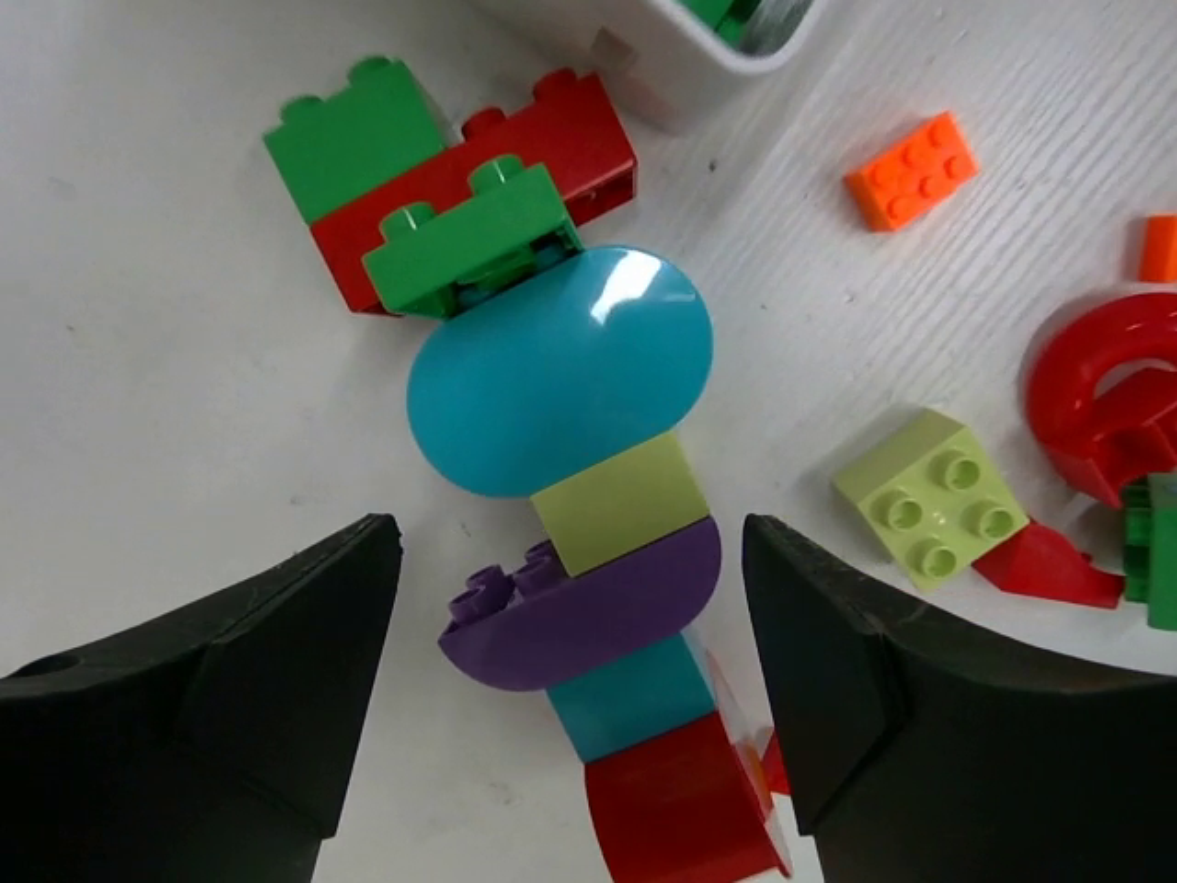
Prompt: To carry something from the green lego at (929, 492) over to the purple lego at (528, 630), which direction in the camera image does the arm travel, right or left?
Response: left

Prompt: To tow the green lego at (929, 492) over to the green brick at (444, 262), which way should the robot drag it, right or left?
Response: left

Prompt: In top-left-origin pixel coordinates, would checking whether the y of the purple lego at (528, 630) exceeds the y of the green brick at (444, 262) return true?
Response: yes

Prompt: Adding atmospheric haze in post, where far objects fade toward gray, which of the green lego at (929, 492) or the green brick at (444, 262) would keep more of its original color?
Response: the green brick

